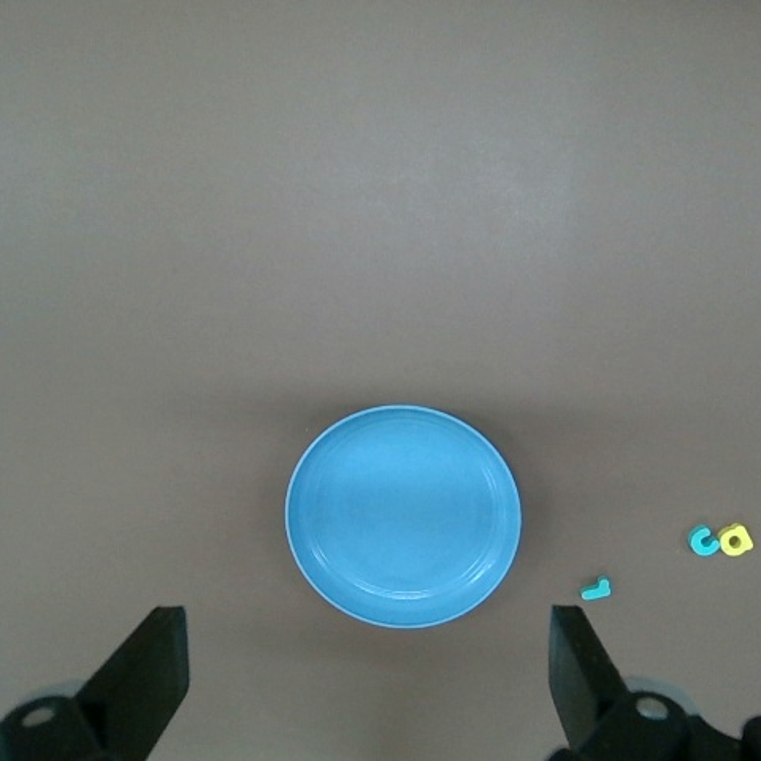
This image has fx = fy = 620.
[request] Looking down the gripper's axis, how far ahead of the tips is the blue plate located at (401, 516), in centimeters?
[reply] 36.2
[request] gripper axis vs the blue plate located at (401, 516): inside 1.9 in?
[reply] no
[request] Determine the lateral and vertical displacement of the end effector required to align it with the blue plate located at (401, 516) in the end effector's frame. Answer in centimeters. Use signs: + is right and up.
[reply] 0.3, -8.1
